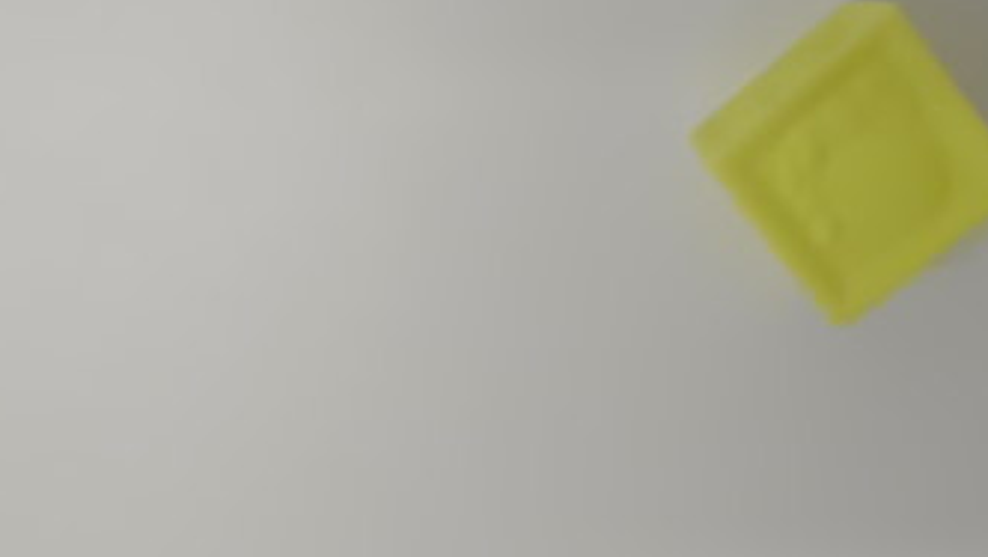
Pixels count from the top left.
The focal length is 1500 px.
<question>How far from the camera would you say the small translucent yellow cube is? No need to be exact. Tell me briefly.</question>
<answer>36 cm or so.</answer>
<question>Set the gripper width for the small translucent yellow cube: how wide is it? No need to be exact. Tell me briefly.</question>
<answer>Probably around 5 cm.</answer>
